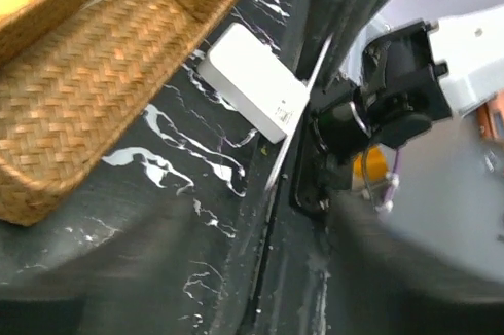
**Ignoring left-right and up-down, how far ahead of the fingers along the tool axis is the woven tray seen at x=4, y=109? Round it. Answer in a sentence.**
For the fingertips to be even with the woven tray, the arm must advance 0.11 m.

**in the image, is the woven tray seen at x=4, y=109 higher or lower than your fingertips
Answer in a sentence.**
In the image, the woven tray seen at x=4, y=109 appears higher than the fingertips.

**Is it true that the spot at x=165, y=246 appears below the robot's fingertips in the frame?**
Yes.

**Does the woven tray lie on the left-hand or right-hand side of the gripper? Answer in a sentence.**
In this image, the woven tray sits on the gripper's left.

